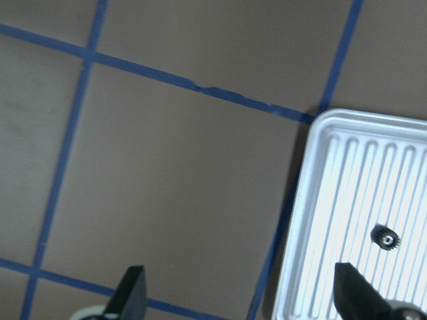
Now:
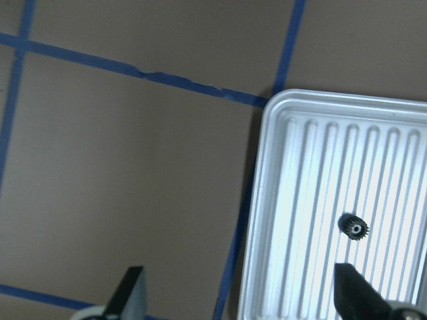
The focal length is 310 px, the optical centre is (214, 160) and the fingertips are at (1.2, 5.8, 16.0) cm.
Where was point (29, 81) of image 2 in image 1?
[93, 90]
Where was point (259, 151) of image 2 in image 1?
[302, 164]
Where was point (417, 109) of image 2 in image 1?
out of view
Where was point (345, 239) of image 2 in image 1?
[376, 249]
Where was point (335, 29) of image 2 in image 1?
[380, 54]
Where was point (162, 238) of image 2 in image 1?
[204, 237]
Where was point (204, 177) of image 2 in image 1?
[249, 185]
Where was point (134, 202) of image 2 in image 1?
[181, 203]
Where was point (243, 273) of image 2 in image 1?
[279, 274]
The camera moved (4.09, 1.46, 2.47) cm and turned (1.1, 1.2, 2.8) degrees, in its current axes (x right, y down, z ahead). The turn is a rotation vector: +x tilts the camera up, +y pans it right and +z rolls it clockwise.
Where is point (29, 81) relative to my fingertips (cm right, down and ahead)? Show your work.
Match in image 1: (93, 90)
Lens distortion: small
Without the rotation = (93, 90) rotated by (-1.1, -1.2, -2.8) degrees = (83, 102)
Parallax in x = 83 - 29 = 54 px
Pixels from centre = 83 - 214 = -131 px
Depth = (focal length * move right - pixels from centre * move ahead) / parallax = (310 * 4.09 - (-131) * 2.47) / 54 = (1267.9 - (-323.57)) / 54 = 1591.47 / 54 = 29.5 cm
Right of the camera ≈ -17.8 cm
Down from the camera ≈ -7.5 cm
From the fingertips = (right, down, depth) - fingertips = (-17.8, -7.5, 29.5) - (1.2, 5.8, 16.0) = (-19.0, -13.3, 13.5) cm
Between the fingers? no
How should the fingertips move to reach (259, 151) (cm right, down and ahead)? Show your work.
Match in image 1: (302, 164)
Lens distortion: small
Without the rotation = (302, 164) rotated by (-1.1, -1.2, -2.8) degrees = (295, 166)
Parallax in x = 295 - 259 = 36 px
Pixels from centre = 295 - 214 = 81 px
Depth = (focal length * move right - pixels from centre * move ahead) / parallax = (310 * 4.09 - 81 * 2.47) / 36 = (1267.9 - 200.07) / 36 = 1067.83 / 36 = 29.7 cm
Right of the camera = (x - centre x) * depth / focal length = (259 - 214) * 29.7 / 310 = 4.3 cm
Down from the camera = (y - centre y) * depth / focal length = (151 - 160) * 29.7 / 310 = -0.9 cm
From the fingertips = (right, down, depth) - fingertips = (4.3, -0.9, 29.7) - (1.2, 5.8, 16.0) = (3.1, -6.7, 13.7) cm
Between the fingers? no
